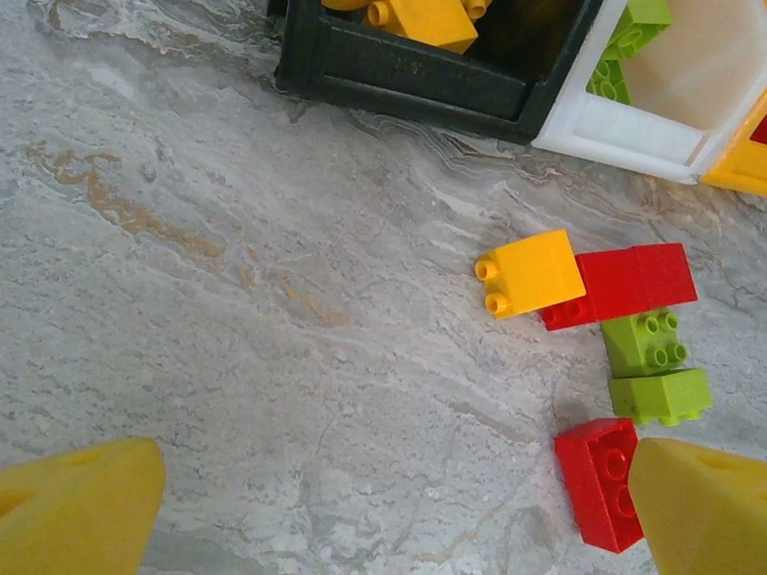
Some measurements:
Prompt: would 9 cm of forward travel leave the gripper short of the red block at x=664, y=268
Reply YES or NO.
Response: YES

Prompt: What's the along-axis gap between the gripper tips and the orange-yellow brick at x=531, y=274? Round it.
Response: The orange-yellow brick at x=531, y=274: 12 cm.

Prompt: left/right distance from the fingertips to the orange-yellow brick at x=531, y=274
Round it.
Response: Maybe 6 cm right.

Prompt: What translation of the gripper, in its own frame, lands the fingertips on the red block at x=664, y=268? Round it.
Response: Move the gripper 14 cm right, 2 cm down and 15 cm forward.

